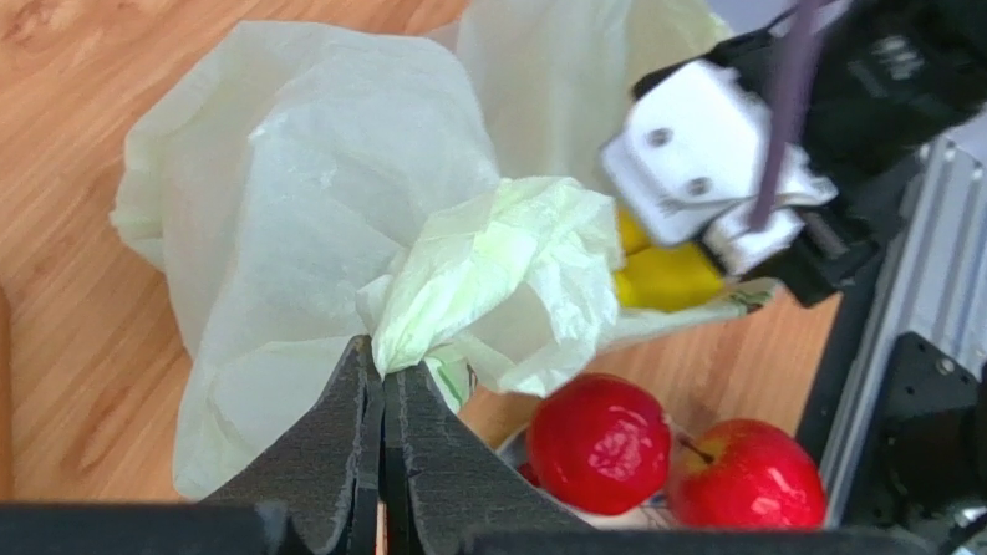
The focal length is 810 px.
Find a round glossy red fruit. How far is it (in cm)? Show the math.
Pixel: (601, 429)
Edges: (534, 416), (667, 472)
Span in the image = √((667 − 534)² + (472 − 416)²) = 144 px
True span ≈ 7.4 cm
Depth = focal length × true span ÷ span in the image = 810 × 7.4 ÷ 144 = 41.6 cm
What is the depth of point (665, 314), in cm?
36.2
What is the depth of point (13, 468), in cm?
39.7
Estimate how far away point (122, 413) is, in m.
0.421
